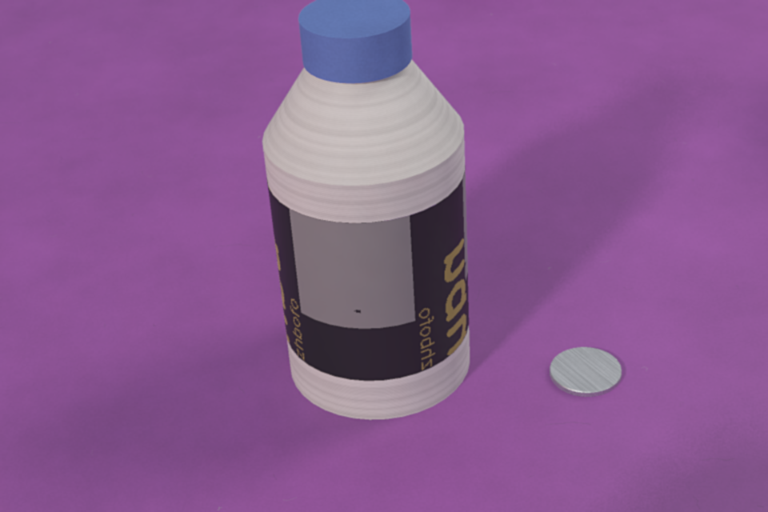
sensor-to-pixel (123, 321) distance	44 centimeters.
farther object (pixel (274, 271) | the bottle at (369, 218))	Pixel (274, 271).
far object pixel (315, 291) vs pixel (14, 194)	Pixel (14, 194).
